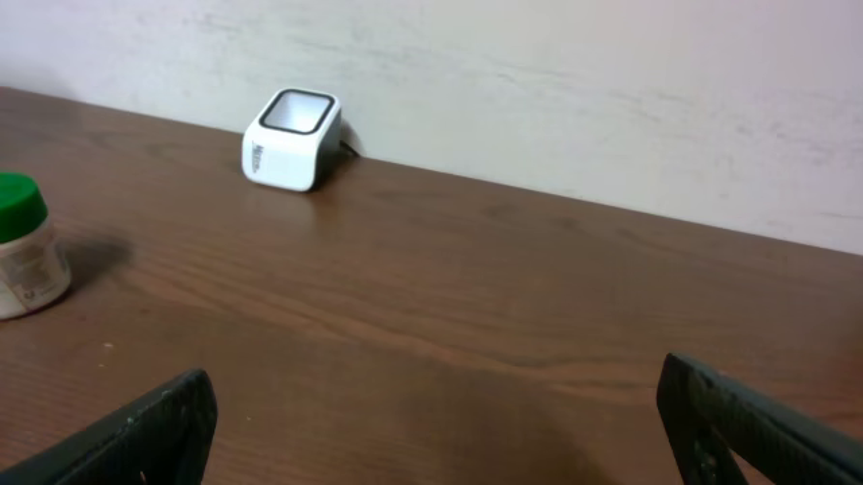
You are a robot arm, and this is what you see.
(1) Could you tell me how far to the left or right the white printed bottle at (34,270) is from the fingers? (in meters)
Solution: 0.264 m to the left
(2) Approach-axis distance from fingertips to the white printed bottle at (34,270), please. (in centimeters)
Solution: 18.1 cm
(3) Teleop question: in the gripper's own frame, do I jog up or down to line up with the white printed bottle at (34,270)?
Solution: down
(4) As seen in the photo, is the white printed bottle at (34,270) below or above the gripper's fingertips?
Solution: above
